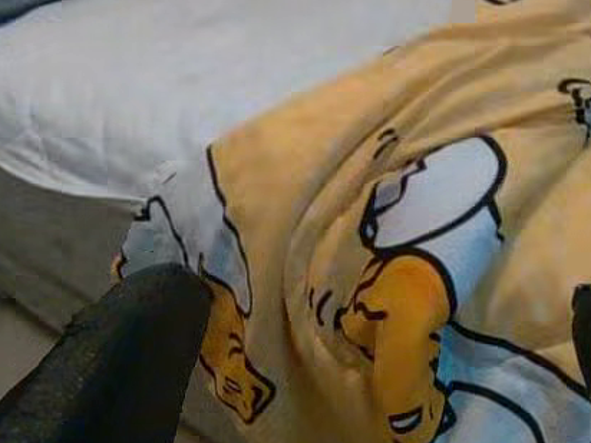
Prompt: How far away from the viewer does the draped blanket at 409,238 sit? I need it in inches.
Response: About 14.4 in

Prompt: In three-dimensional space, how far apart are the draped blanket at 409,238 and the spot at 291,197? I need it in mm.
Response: About 117 mm

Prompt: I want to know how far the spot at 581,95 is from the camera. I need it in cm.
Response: About 39.3 cm

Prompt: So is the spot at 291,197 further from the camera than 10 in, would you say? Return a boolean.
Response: True

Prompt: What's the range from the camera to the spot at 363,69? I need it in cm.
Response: About 51.2 cm

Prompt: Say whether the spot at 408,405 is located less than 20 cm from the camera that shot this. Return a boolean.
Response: False

